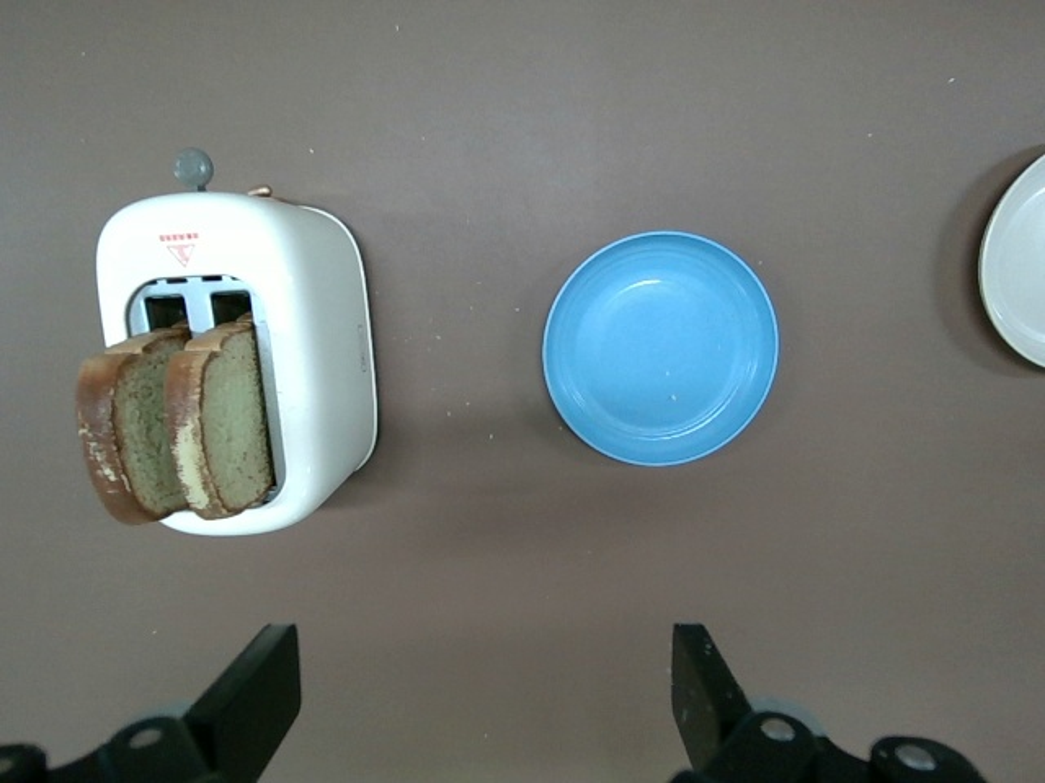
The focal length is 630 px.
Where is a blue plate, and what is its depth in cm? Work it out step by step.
Pixel: (662, 346)
Edges: (544, 349), (778, 349)
Size in the image = 778 - 544 = 234 px
True size ≈ 19.7 cm
Depth = focal length · true size / size in the image = 630 · 19.7 / 234 = 53.0 cm
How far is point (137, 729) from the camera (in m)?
0.104
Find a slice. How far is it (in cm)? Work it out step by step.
Pixel: (124, 441)
Edges: (129, 522), (132, 338)
Size in the image = √((132 - 129)² + (522 - 338)²) = 184 px
True size ≈ 10.5 cm
Depth = focal length · true size / size in the image = 630 · 10.5 / 184 = 36.0 cm
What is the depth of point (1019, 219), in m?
0.520
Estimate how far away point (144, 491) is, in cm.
35.0
